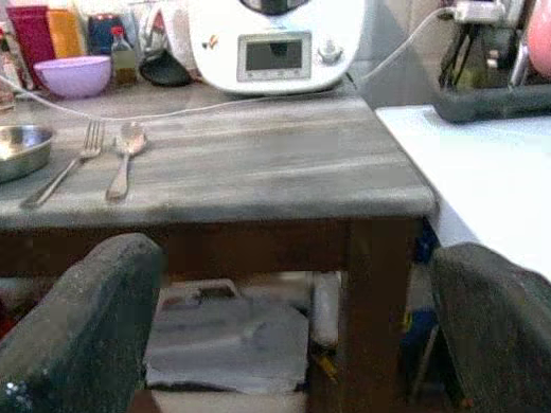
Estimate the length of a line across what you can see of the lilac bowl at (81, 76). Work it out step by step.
Real span ≈ 12.4 cm
Opposite edges: (42, 81), (110, 74)
Span in the image = √((110 − 42)² + (81 − 74)²) = 68 px
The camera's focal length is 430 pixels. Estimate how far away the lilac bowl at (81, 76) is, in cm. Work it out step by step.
Distance from the camera = focal length × real span ÷ span in the image = 430 × 12.4 ÷ 68 = 78.4 cm
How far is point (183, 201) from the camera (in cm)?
37.3
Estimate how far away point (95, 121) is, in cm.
65.8
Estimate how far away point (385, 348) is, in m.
0.474
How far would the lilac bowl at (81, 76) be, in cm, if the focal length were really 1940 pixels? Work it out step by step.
Distance from the camera = focal length × real span ÷ span in the image = 1940 × 12.4 ÷ 68 = 353.8 cm
